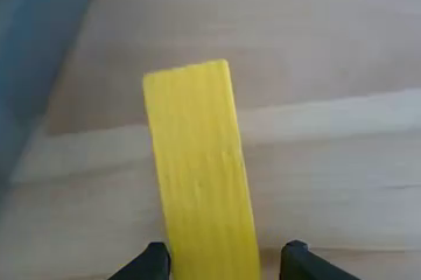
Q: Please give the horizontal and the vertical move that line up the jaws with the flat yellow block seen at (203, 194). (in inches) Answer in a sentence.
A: That's 0.2 in to the left and 0.8 in up.
